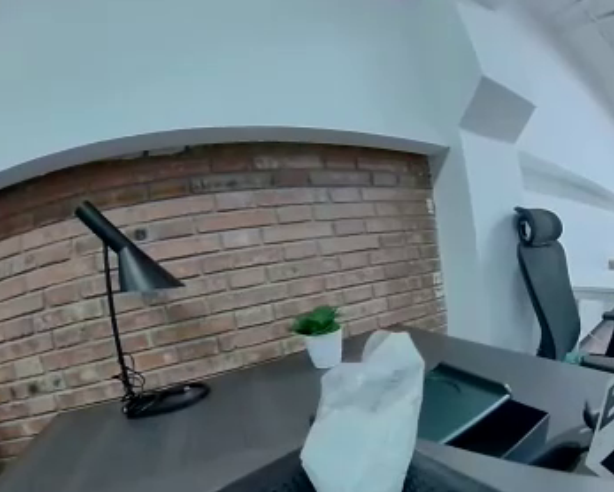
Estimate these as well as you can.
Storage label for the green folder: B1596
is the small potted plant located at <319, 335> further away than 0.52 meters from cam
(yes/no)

yes

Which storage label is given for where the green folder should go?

The green folder should go to the place labelled B1596.

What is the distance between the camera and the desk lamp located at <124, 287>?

Somewhere near 0.58 meters.

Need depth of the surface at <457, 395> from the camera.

It's about 0.29 meters away.

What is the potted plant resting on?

The potted plant is resting on the dark desk.

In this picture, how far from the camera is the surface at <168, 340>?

The camera is 0.74 meters from the surface at <168, 340>.

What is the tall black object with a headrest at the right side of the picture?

An office chair

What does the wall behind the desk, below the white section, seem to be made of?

It seems to be made of reddish-brown bricks.

